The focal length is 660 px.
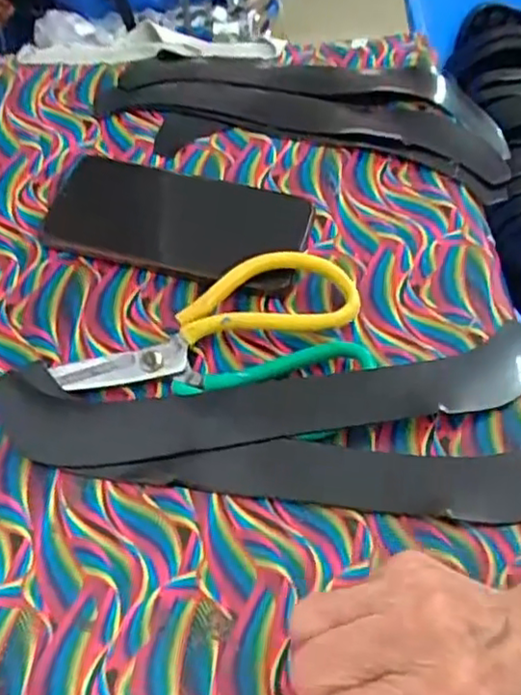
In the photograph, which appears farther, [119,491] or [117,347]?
[117,347]

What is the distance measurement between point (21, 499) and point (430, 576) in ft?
0.681

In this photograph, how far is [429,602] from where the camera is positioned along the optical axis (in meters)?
0.223

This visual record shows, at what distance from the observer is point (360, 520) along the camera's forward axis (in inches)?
12.74

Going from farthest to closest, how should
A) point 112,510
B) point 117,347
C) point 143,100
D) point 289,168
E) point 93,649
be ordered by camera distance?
point 143,100 > point 289,168 > point 117,347 > point 112,510 > point 93,649

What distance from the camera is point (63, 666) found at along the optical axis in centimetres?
29.8

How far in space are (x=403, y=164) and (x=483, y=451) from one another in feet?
0.704

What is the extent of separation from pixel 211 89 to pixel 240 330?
22.9cm

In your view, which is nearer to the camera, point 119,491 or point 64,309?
point 119,491

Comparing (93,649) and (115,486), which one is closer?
(93,649)

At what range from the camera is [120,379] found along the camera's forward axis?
36.5cm

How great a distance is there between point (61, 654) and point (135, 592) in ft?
0.130

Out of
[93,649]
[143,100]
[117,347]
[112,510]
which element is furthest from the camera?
[143,100]

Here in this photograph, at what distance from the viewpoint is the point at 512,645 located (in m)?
0.223

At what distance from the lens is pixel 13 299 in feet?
1.333

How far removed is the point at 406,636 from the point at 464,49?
757 mm

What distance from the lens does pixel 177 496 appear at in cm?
33.4

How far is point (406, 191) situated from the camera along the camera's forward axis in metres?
0.438

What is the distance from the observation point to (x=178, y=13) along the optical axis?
160.0 cm

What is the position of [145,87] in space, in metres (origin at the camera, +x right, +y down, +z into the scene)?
(-0.087, -0.199, 0.506)

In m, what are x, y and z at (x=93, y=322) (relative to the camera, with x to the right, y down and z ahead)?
(-0.098, -0.015, 0.396)

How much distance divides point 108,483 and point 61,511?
26mm

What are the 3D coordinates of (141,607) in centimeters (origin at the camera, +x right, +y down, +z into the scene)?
(-5.5, 12.0, 30.9)
